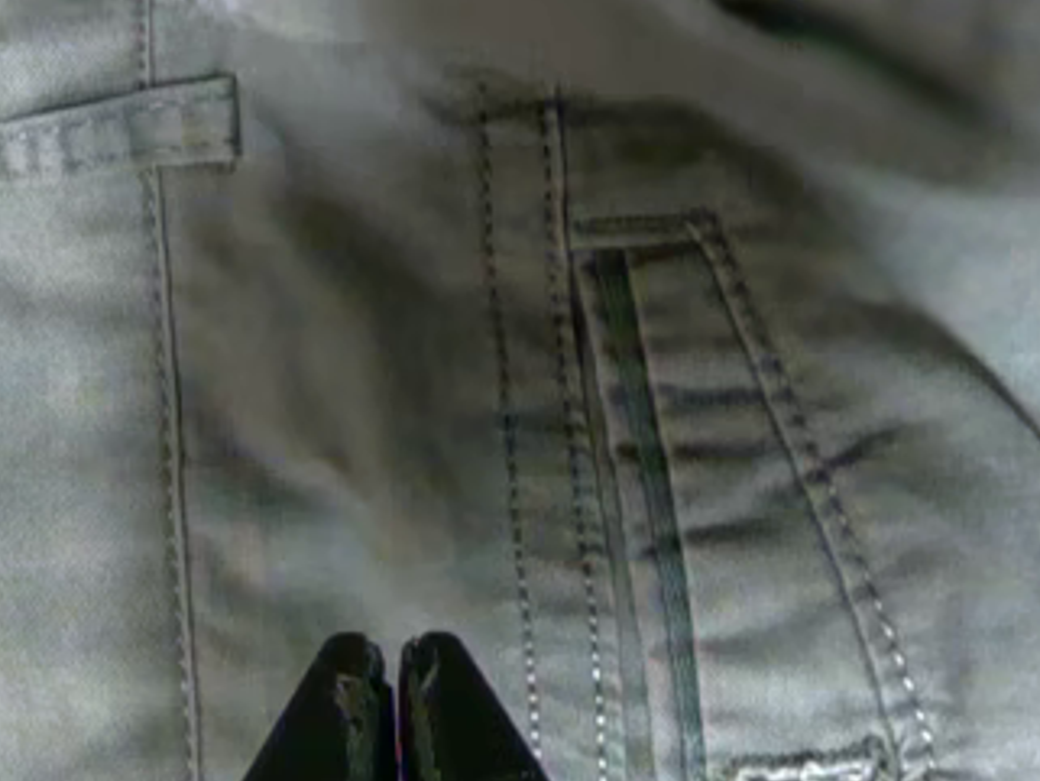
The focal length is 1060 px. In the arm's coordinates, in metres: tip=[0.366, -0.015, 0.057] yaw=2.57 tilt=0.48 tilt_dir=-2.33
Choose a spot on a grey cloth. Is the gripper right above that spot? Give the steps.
Grey cloth: pixel (636, 238)
Where the gripper would land: (363, 591)
Gap right in the image ≈ 0.035 m
Gap up in the image ≈ 0.044 m
Image right, in the arm's axes = (cos(yaw), sin(yaw)) = (cos(2.57), sin(2.57)) = (-0.841, 0.541)
Image up, in the arm's axes = (-sin(yaw), cos(yaw)) = (-0.541, -0.841)
Move = gap right × image right + gap up × image up = 0.035 × (-0.841, 0.541) + 0.044 × (-0.541, -0.841) = (-0.053, -0.018) m
Target = tip + move = (0.366, -0.015) + (-0.053, -0.018) = (0.313, -0.033) m
Length of the move = √((-0.053)² + (-0.018)²) = 0.056 m
Lined up (within 0.02 m)? 0.056 ≥ 0.02, so no
